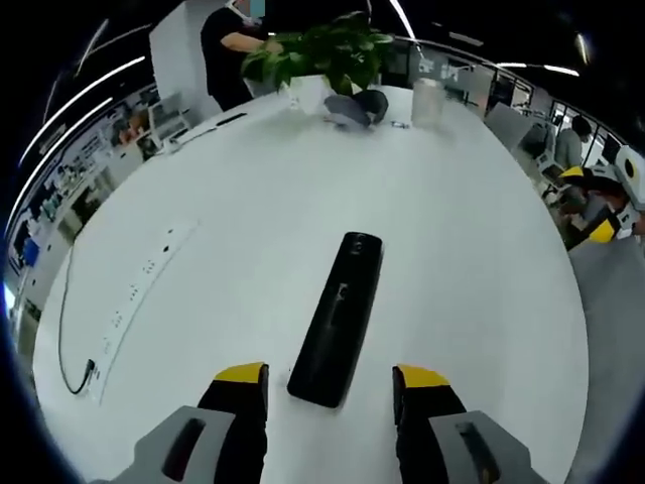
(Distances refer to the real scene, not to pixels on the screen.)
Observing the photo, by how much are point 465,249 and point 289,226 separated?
20.2 cm

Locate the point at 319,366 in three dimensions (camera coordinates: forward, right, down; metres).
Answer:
(0.135, -0.009, 0.075)

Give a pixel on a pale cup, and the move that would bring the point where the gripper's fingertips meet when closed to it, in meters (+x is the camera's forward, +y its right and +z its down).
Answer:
(429, 101), offset (0.249, 0.237, -0.434)

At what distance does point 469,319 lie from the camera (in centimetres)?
16.3

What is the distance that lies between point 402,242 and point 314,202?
117 mm

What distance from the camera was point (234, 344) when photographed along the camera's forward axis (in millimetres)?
155

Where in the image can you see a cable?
(60, 336)

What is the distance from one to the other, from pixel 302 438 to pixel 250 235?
0.676 ft

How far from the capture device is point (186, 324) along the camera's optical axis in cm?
16.3

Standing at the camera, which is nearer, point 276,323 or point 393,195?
point 276,323

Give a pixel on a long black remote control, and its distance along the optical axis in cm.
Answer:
(339, 317), 15.6 cm

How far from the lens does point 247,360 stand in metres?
0.15

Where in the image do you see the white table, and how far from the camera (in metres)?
(222, 242), 0.223 metres

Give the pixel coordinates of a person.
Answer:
(230, 51)

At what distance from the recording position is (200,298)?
0.18m

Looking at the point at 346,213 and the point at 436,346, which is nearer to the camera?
the point at 436,346

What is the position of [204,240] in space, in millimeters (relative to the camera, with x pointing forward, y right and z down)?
(226, -158, -23)

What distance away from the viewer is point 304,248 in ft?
0.70

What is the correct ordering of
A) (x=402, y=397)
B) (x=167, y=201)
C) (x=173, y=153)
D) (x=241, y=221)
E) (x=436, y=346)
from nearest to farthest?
(x=402, y=397)
(x=436, y=346)
(x=241, y=221)
(x=167, y=201)
(x=173, y=153)

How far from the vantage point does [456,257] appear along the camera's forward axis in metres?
0.20

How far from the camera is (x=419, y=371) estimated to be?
8.9 cm

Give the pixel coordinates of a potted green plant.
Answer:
[328, 56]

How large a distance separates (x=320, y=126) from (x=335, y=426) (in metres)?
0.53
